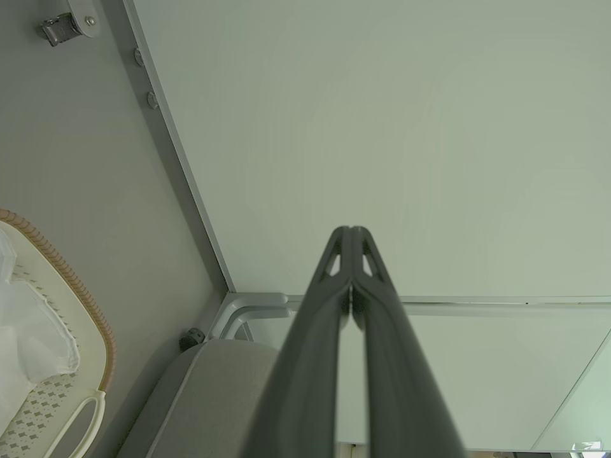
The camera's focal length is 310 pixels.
distance between the surface at (512, 17) and the surface at (357, 99): 284 mm.
the surface at (168, 403) depth: 646 mm.
which farther the surface at (465, 384) or the surface at (80, 353): The surface at (465, 384).
the surface at (577, 411) z distance from camera: 1065 mm.
closer to camera (the surface at (484, 233) vs the surface at (512, 17)): The surface at (512, 17).
depth of the surface at (357, 99): 581 mm.
